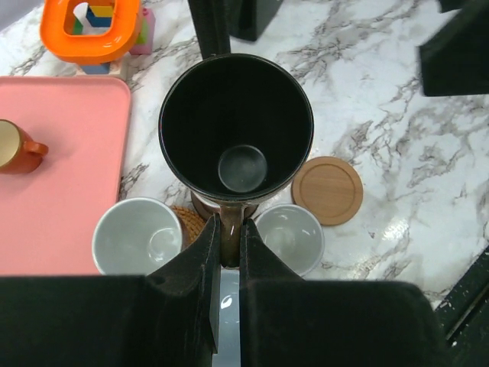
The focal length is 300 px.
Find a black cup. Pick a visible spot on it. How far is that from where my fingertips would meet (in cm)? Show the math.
Where the fingertips would meet: pixel (233, 225), depth ≈ 14.9 cm
Black cup: pixel (234, 126), depth ≈ 17.9 cm
Forward = object depth - fingertip depth = 17.9 - 14.9 = 3.0 cm
Right of the fingertips ≈ -0.1 cm
Down from the fingertips ≈ -5.5 cm
Total distance = √(forward² + right² + down²) = √(3.0² + (-0.1)² + (-5.5)²) = 6.3 cm
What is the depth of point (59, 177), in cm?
39.4
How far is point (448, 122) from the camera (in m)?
0.403
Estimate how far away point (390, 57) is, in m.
0.429
